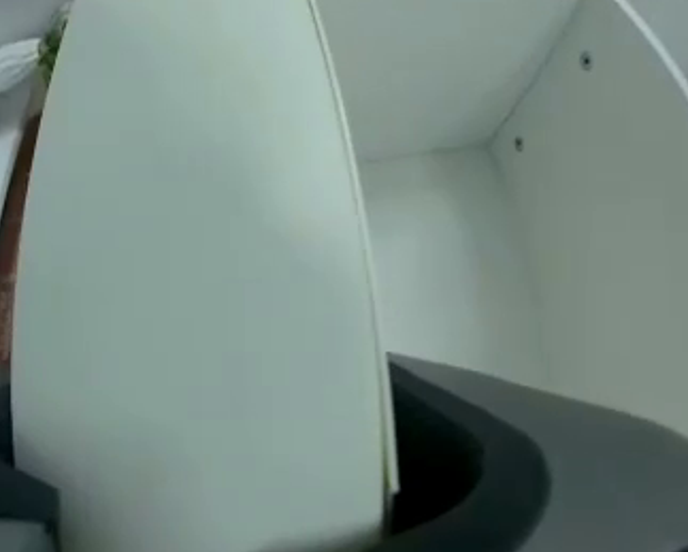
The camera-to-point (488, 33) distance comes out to 21.2 centimetres.
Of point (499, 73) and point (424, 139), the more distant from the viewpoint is point (424, 139).
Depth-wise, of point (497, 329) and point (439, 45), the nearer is point (439, 45).
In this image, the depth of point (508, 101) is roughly 31.2 centimetres.
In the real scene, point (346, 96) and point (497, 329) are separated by 27.9 centimetres, point to point.
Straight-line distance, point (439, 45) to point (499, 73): 8.4 centimetres.
